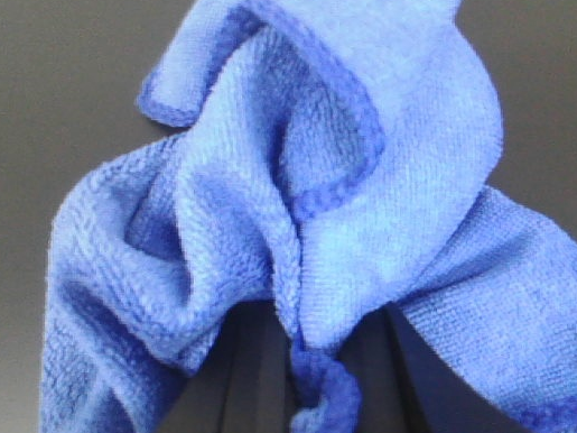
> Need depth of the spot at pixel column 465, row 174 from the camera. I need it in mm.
127 millimeters
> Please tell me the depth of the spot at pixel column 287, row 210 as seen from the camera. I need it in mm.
111 millimeters
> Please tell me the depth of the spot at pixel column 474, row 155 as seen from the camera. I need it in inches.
5.1 inches
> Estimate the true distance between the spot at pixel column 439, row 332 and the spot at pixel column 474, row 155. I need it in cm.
4.3 centimeters
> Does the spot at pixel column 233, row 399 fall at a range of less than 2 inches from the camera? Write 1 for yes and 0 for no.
0
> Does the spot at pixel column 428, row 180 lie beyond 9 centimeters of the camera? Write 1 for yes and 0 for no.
1
